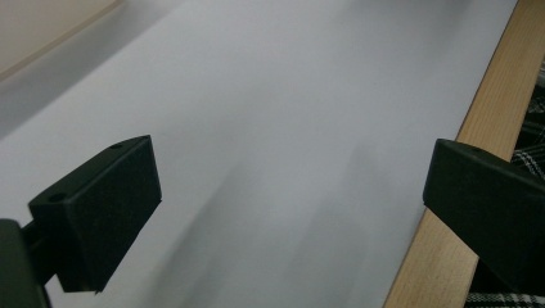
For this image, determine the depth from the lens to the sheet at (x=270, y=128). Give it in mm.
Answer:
145 mm
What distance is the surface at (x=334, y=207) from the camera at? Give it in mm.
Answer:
125 mm
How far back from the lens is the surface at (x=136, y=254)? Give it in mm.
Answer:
115 mm
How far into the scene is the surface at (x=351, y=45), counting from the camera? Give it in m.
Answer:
0.176 m
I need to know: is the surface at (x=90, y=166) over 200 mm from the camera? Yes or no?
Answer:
No
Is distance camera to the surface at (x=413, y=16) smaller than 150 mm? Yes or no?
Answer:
No
